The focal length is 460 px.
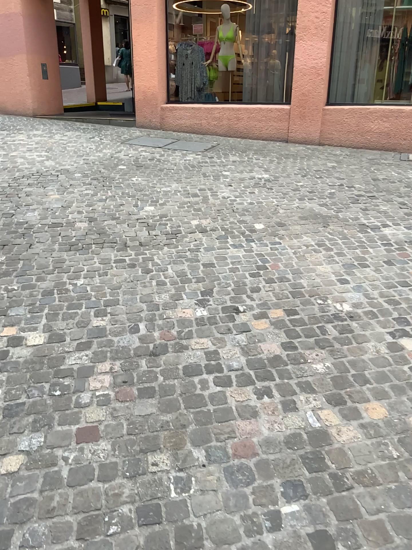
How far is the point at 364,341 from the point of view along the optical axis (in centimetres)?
248

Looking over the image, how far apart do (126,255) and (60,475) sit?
194cm

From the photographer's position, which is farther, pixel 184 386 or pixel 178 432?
pixel 184 386

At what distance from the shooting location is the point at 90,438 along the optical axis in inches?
73.5

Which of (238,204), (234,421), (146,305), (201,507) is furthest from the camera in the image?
(238,204)

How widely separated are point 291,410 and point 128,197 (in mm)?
3170

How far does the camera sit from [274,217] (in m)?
4.19

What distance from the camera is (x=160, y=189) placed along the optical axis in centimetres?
489

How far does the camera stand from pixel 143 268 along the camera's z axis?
325cm

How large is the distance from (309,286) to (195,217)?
59.5 inches

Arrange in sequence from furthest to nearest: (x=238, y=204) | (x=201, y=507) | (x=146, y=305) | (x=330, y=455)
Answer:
(x=238, y=204) > (x=146, y=305) > (x=330, y=455) > (x=201, y=507)

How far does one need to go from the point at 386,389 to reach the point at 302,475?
0.68 m

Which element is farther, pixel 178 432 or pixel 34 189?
pixel 34 189

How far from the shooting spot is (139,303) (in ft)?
9.27

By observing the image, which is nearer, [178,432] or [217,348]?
[178,432]

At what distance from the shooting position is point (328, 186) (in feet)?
16.4

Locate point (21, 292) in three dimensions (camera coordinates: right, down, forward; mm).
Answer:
(-1182, 149, 2939)

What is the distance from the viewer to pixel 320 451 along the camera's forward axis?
71.3 inches

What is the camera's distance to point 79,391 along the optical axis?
6.97 ft

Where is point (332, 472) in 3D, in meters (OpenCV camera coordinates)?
(0.48, 0.77, 1.72)

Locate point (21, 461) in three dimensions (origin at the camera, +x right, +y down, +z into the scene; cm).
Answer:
(-71, 74, 176)

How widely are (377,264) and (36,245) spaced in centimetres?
261

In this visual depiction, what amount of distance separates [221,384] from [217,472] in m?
0.50
